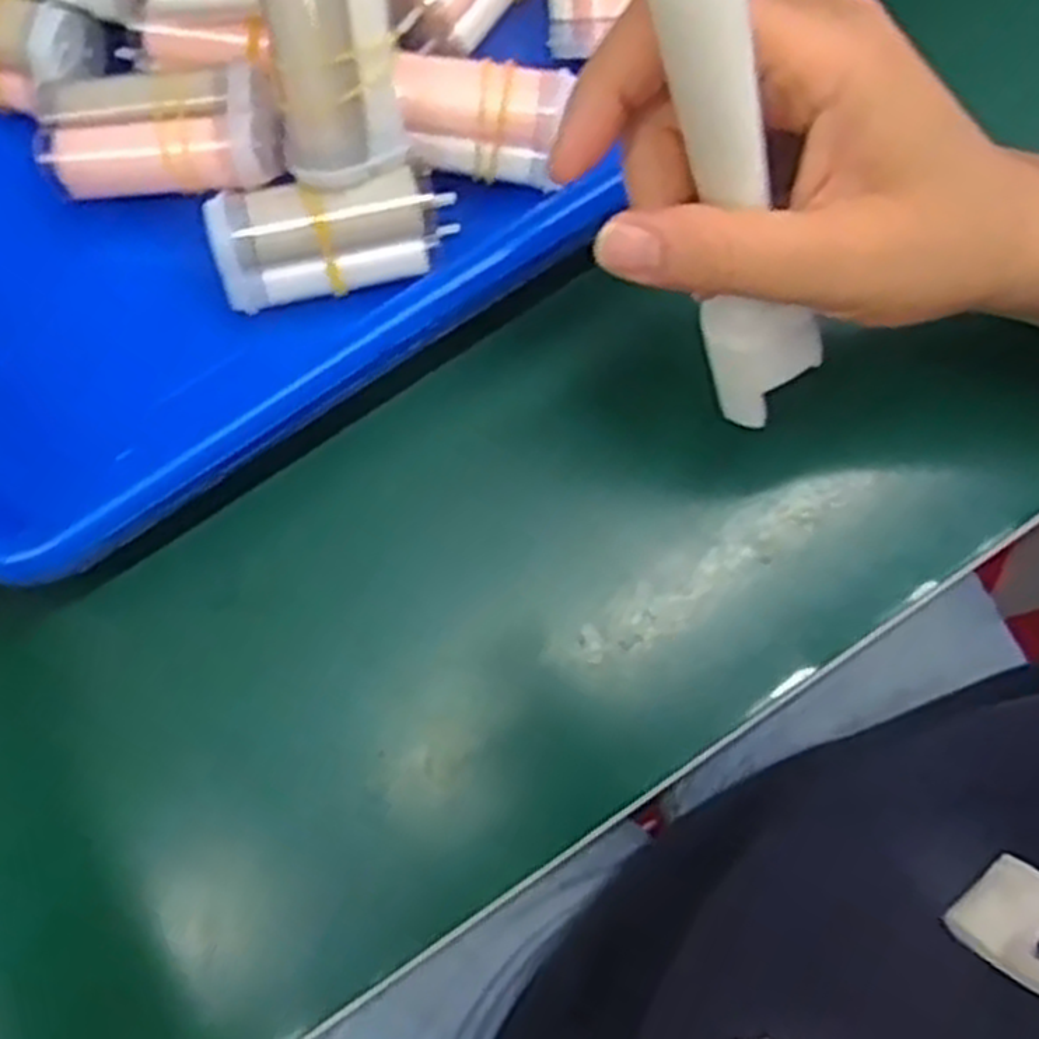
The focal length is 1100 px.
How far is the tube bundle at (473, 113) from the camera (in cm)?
33.3
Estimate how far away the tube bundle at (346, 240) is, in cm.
32.5
